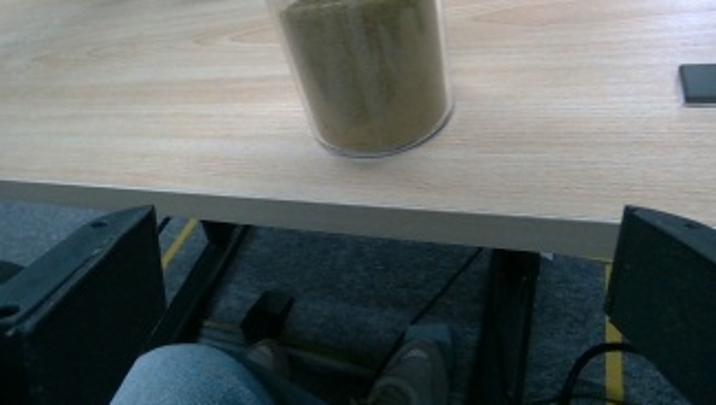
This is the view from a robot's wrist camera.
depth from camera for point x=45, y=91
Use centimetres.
25.2 centimetres

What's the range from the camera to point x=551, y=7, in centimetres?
19.5 centimetres

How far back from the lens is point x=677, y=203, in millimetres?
115 millimetres

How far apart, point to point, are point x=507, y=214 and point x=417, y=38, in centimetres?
5.2 centimetres

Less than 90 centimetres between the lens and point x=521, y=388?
Yes

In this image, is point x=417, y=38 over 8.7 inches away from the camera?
No

